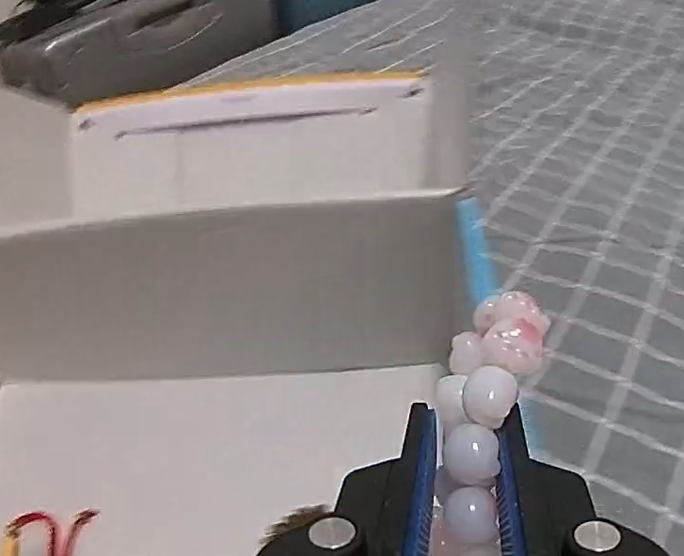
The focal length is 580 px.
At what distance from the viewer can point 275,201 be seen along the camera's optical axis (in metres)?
0.273

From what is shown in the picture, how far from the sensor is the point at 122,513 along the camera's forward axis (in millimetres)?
289

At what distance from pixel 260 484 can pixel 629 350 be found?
23.7 centimetres

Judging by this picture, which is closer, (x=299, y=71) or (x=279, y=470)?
(x=279, y=470)

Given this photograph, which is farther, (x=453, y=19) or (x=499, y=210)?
(x=453, y=19)

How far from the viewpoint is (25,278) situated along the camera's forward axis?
30.4cm

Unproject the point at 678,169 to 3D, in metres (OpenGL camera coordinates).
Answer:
(0.339, 0.114, -0.513)

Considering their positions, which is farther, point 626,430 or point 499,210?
point 499,210

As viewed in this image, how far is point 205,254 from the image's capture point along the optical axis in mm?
290

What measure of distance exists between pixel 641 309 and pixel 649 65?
1.834ft

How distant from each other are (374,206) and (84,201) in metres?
0.363

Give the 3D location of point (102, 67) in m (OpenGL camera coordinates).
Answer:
(-0.355, 0.292, -0.742)

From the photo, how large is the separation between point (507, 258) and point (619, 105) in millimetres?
361

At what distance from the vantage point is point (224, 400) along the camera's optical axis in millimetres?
341

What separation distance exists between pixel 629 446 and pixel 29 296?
35.4 centimetres

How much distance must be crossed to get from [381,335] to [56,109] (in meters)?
0.382

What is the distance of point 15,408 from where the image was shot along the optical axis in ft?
1.152

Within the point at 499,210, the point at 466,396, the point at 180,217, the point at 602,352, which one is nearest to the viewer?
the point at 466,396

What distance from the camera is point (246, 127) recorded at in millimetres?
496

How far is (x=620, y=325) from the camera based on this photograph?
347 millimetres

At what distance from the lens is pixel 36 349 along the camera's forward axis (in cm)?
34.3

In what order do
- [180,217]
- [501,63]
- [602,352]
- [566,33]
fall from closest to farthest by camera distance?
[180,217]
[602,352]
[501,63]
[566,33]

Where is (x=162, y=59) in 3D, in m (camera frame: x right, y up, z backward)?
(-0.288, 0.326, -0.817)
